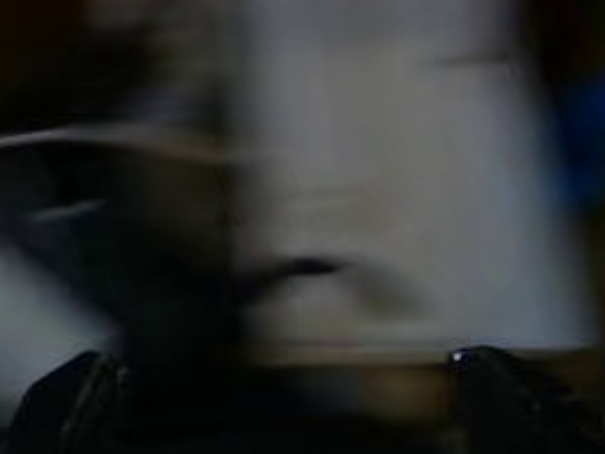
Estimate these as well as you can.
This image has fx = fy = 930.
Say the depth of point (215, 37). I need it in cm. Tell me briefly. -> Seen from the camera, point (215, 37) lies at a depth of 35.2 cm.
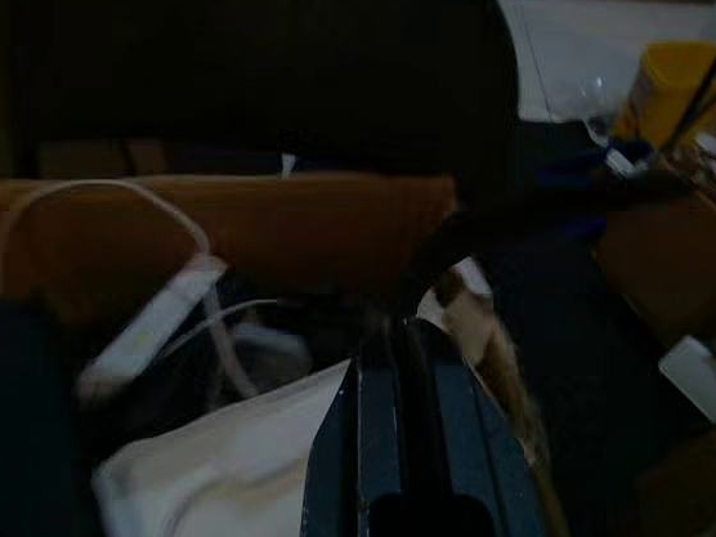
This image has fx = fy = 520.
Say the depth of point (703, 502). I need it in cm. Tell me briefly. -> Seen from the camera, point (703, 502) lies at a depth of 50.9 cm.
